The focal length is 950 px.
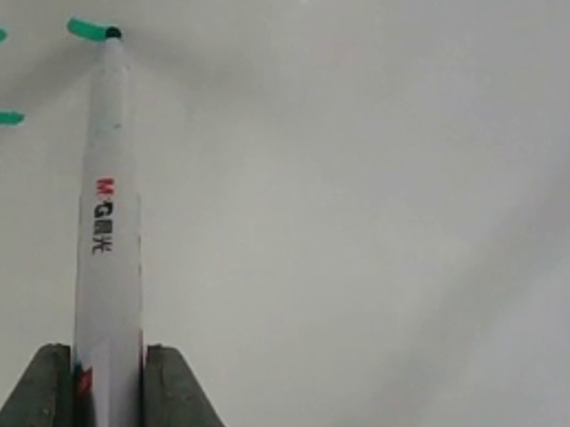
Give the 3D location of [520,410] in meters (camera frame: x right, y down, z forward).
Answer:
(0.063, 0.055, 0.276)

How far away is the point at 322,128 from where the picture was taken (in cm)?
20.5

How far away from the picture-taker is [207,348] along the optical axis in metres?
0.249

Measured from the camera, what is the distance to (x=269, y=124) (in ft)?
0.667

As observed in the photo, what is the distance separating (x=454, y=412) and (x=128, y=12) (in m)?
0.153

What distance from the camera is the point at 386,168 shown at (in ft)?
0.702

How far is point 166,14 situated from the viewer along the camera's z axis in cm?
18.3

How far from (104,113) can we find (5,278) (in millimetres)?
77

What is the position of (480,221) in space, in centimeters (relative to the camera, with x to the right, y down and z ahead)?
(4.3, 0.2, 22.7)

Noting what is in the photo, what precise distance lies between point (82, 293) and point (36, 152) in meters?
0.071

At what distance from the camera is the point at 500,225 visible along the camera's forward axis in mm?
228

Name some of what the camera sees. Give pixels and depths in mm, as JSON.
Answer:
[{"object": "board", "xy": [494, 155], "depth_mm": 214}, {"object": "white marker", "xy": [106, 201], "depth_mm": 152}]

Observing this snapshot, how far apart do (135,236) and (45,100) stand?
59 millimetres

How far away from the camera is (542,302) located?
0.809ft

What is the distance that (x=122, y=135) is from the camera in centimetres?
16.3
